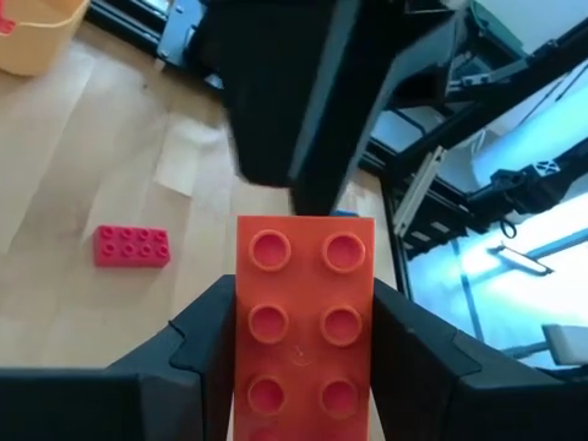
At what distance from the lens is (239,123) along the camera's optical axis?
0.088 meters

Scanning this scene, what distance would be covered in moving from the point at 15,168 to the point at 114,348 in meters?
0.181

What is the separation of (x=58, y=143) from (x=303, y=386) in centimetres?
37.5

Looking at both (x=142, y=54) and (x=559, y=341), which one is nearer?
(x=142, y=54)

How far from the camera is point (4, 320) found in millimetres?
275

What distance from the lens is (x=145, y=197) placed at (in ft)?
1.313

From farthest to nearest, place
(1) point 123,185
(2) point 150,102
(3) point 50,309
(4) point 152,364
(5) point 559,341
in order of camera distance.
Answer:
(5) point 559,341, (2) point 150,102, (1) point 123,185, (3) point 50,309, (4) point 152,364

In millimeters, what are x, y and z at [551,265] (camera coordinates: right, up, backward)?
(1964, -343, -3177)

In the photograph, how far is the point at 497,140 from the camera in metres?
3.667

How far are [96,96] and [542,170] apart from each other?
0.740m

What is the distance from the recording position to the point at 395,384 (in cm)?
7.9

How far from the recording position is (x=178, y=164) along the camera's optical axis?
44.9 centimetres

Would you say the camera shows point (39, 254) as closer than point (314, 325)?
No

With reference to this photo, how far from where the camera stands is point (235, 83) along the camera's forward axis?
0.288 ft

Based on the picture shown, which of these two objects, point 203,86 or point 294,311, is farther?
point 203,86

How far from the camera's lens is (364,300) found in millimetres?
92

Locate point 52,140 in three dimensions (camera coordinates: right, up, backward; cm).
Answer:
(-23.3, 7.7, -36.2)

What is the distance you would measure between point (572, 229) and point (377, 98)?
145.55 inches

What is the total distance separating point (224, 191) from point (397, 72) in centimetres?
36.1

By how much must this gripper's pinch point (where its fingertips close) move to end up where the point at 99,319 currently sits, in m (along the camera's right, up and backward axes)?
(-0.164, -0.063, -0.209)

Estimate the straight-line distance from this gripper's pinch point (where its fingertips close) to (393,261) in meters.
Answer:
0.562

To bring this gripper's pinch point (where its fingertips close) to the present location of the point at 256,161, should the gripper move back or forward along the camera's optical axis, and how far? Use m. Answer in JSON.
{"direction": "back", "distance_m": 0.022}

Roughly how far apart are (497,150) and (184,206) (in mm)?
3752

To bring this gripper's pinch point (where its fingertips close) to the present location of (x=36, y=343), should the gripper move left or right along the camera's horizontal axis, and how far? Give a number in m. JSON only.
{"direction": "left", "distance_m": 0.196}

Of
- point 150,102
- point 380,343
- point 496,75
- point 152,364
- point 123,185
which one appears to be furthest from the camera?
point 496,75

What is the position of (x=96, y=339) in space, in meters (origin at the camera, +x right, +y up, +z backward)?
(-0.162, -0.098, -0.310)

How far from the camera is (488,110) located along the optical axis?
23.94 inches
